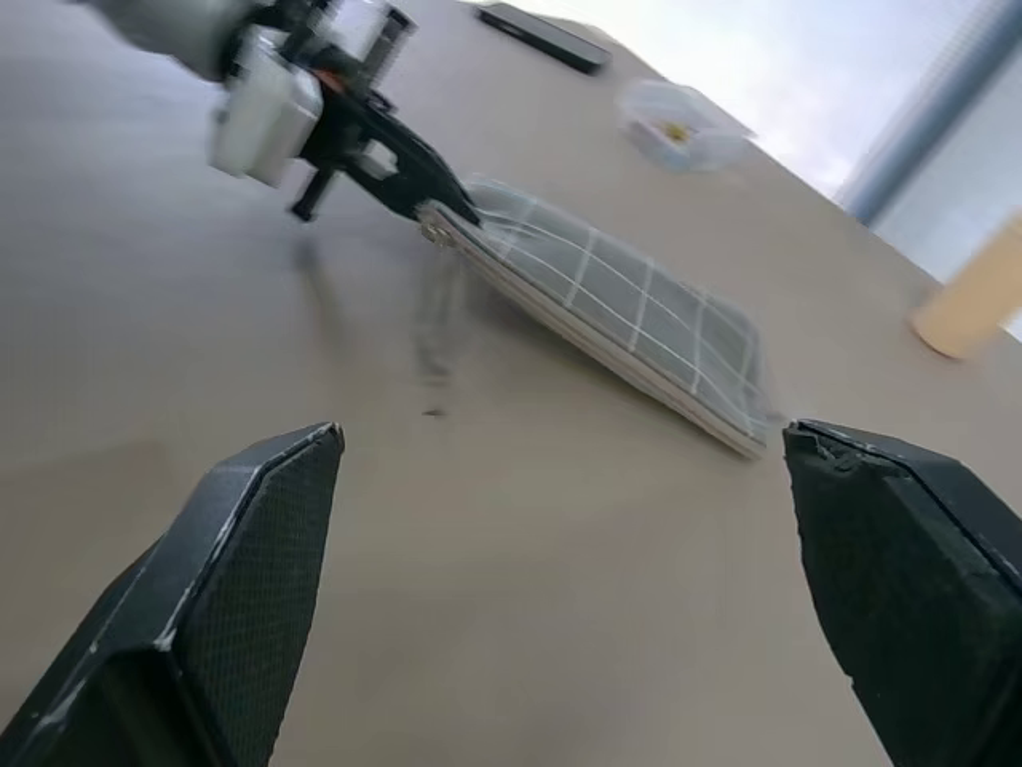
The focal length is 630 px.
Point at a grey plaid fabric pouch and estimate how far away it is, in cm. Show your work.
Position in the image: (673, 339)
Opposite edges: (481, 218), (767, 399)
Size in pixels = √((767 - 481)² + (399 - 218)²) = 338 px
Real size ≈ 20.2 cm
Distance = focal length × real size / size in pixels = 630 × 20.2 / 338 = 37.7 cm
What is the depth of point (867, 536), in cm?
7.6
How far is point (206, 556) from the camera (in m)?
0.06
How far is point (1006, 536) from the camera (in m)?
0.06
